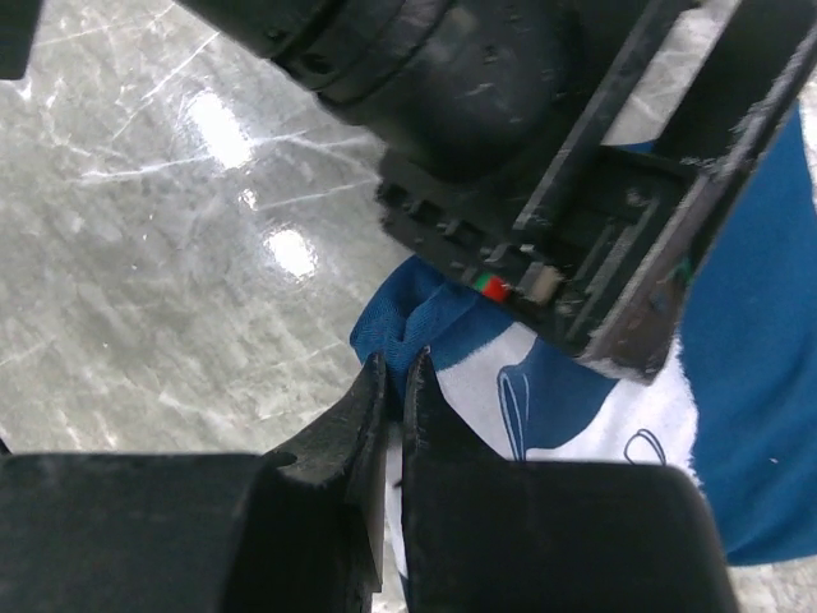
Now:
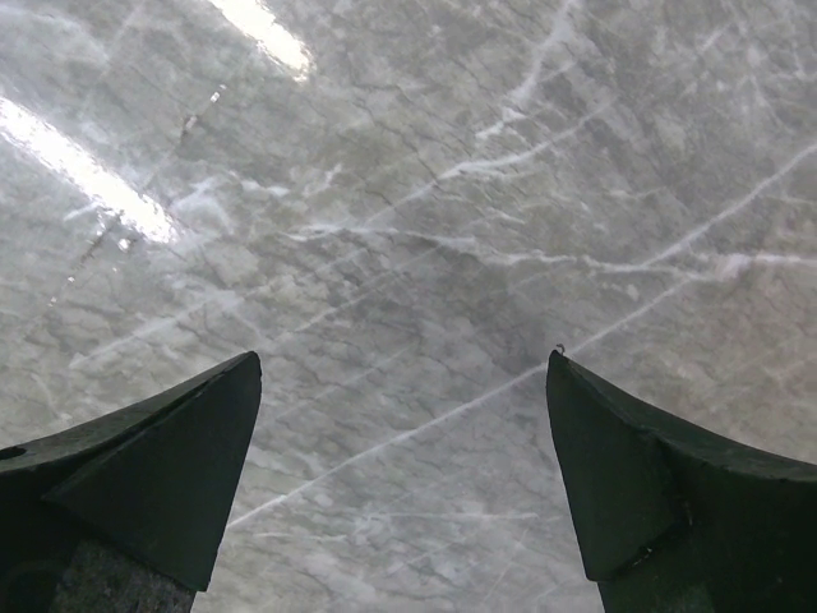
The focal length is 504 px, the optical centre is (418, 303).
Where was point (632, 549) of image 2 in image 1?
on the gripper
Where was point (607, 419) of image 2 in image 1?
on the gripper
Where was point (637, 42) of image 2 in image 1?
out of view
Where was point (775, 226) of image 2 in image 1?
out of view
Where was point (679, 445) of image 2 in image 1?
on the gripper
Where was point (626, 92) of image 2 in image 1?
out of view
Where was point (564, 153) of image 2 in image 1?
out of view
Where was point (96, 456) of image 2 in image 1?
on the gripper
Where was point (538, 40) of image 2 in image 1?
out of view
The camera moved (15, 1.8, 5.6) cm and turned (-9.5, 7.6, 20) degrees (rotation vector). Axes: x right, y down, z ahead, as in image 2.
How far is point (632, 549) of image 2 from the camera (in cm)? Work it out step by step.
In image 1: it moves with the camera, so can't triangulate
Depth by eye ≈ 8.9 cm
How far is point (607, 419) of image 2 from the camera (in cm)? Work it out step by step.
In image 1: it moves with the camera, so can't triangulate
Depth by eye ≈ 10.1 cm
